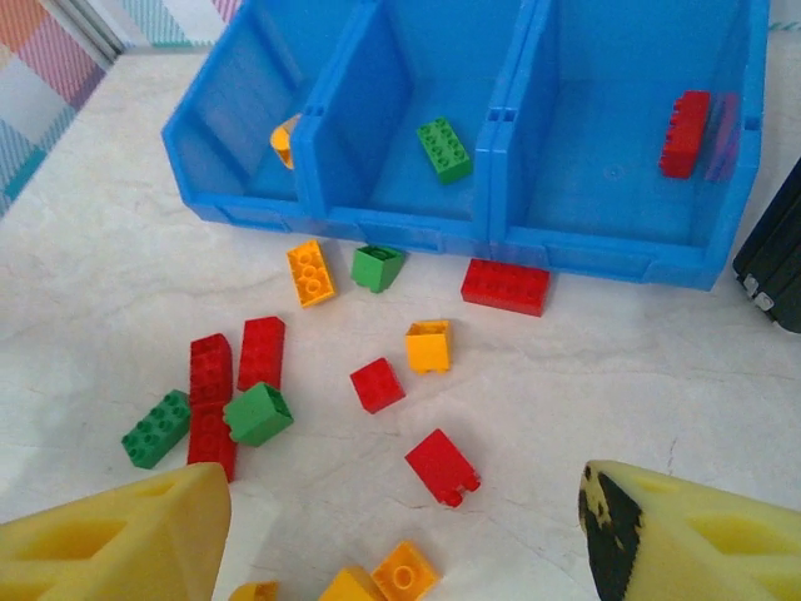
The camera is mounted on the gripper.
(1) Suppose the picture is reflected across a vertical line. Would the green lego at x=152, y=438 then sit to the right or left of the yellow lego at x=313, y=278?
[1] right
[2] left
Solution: 1
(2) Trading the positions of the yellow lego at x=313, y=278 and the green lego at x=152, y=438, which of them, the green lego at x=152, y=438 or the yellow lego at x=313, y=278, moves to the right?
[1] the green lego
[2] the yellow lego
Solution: 1
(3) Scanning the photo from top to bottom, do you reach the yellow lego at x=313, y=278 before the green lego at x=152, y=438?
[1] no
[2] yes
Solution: 2
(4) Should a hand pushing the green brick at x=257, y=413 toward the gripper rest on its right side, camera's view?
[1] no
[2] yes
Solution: 1
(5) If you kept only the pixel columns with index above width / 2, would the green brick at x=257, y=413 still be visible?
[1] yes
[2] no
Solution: 2
